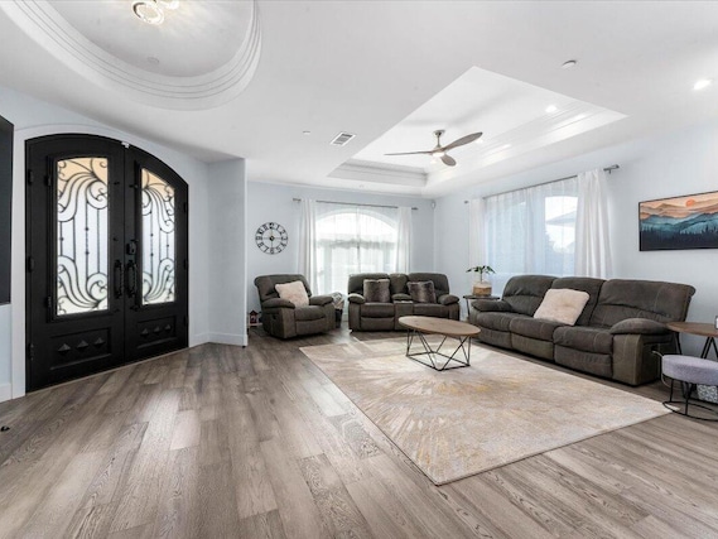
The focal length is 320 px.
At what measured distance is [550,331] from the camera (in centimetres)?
406

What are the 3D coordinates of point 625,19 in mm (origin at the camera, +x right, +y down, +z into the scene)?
(1661, -1563, 2079)

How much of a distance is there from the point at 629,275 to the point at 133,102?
241 inches

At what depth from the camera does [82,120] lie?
3.32m

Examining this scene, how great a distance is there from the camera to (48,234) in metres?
3.07

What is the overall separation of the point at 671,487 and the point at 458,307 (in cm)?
432

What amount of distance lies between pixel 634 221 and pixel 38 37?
626cm

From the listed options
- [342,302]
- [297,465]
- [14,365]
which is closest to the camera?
[297,465]

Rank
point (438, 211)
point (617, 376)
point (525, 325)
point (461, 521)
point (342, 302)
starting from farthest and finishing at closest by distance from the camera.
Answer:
1. point (438, 211)
2. point (342, 302)
3. point (525, 325)
4. point (617, 376)
5. point (461, 521)

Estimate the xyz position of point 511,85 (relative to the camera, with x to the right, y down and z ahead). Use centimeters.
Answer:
(160, -193, 346)

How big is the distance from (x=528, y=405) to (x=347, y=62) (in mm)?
3134

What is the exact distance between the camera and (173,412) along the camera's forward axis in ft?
8.56

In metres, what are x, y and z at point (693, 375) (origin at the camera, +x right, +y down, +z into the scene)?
(2.69, 0.86, 2.70)

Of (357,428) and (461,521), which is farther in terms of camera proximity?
(357,428)

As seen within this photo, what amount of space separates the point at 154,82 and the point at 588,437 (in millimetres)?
4680

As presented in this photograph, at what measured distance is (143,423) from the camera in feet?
7.91

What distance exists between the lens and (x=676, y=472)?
1.93m

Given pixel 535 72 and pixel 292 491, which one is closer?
pixel 292 491

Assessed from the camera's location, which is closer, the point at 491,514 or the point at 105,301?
the point at 491,514

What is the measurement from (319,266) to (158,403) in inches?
169

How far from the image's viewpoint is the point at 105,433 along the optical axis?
2253mm

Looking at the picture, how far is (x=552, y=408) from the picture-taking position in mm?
2748

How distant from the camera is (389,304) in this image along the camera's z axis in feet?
19.3
